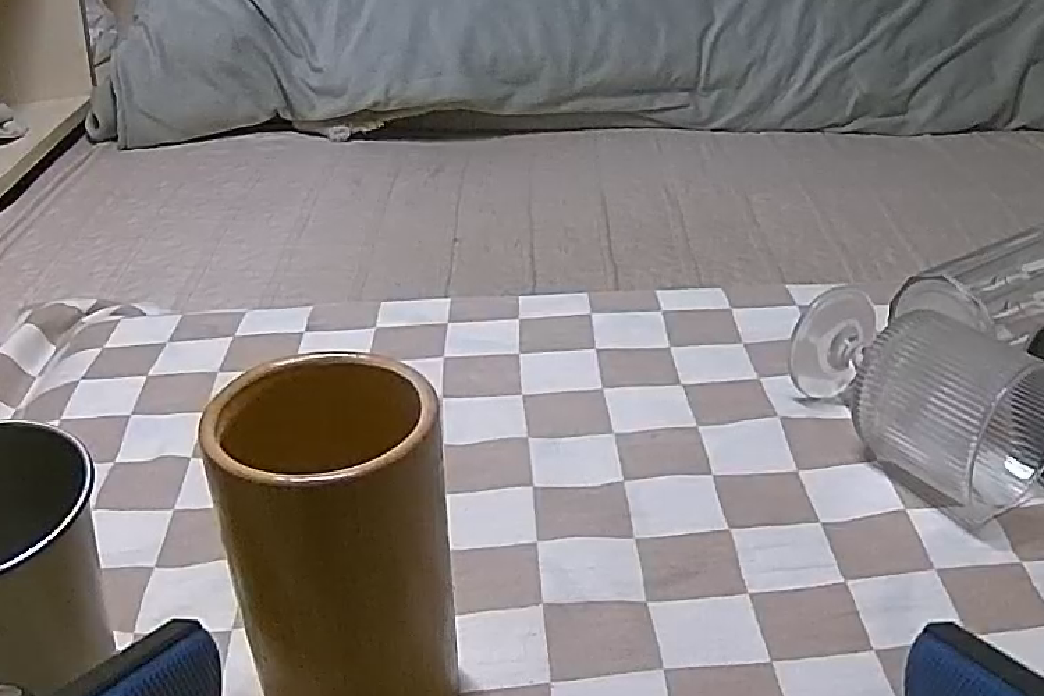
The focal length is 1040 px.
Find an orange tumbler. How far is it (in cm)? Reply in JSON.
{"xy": [333, 550], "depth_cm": 27.6}
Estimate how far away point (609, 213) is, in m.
0.92
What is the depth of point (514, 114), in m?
1.08
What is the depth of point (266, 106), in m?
1.06
